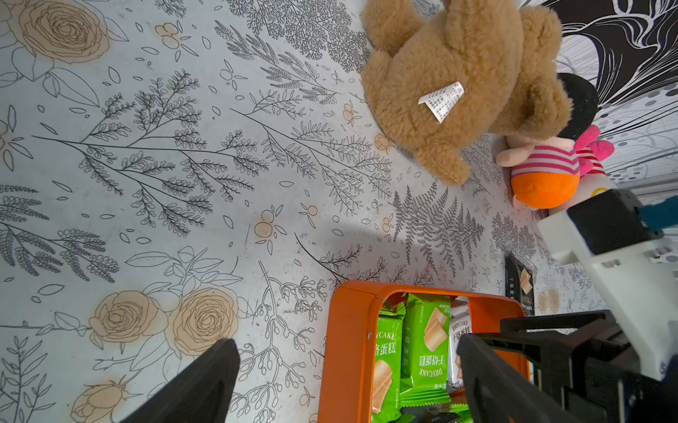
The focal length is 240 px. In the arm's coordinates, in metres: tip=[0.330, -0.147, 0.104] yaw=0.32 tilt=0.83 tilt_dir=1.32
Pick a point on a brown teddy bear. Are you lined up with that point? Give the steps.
Brown teddy bear: pixel (464, 47)
Spot straight below the gripper: (276, 309)
Gap right in the image ≈ 0.097 m
Gap up in the image ≈ 0.174 m
Image right, in the arm's axes = (cos(yaw), sin(yaw)) = (cos(0.32), sin(0.32)) = (0.949, 0.315)
Image up, in the arm's axes = (-sin(yaw), cos(yaw)) = (-0.315, 0.949)
Move = gap right * image right + gap up * image up = 0.097 * (0.949, 0.315) + 0.174 * (-0.315, 0.949) = (0.037, 0.196) m
Goal = tip + move = (0.330, -0.147) + (0.037, 0.196) = (0.367, 0.049) m
Length of the move = sqrt(0.037^2 + 0.196^2) = 0.199 m
Lined up (within 0.02 m)? 0.199 >= 0.02, so no
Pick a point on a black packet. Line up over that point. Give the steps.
Black packet: pixel (516, 270)
Spot straight below the gripper: (276, 309)
Gap right in the image ≈ 0.315 m
Gap up in the image ≈ 0.023 m
Image right, in the arm's axes = (cos(yaw), sin(yaw)) = (cos(0.32), sin(0.32)) = (0.949, 0.315)
Image up, in the arm's axes = (-sin(yaw), cos(yaw)) = (-0.315, 0.949)
Move = gap right * image right + gap up * image up = 0.315 * (0.949, 0.315) + 0.023 * (-0.315, 0.949) = (0.292, 0.121) m
Goal = tip + move = (0.330, -0.147) + (0.292, 0.121) = (0.622, -0.026) m
Length of the move = sqrt(0.292^2 + 0.121^2) = 0.316 m
Lined up to begin with (within 0.02 m)? 0.316 >= 0.02, so no
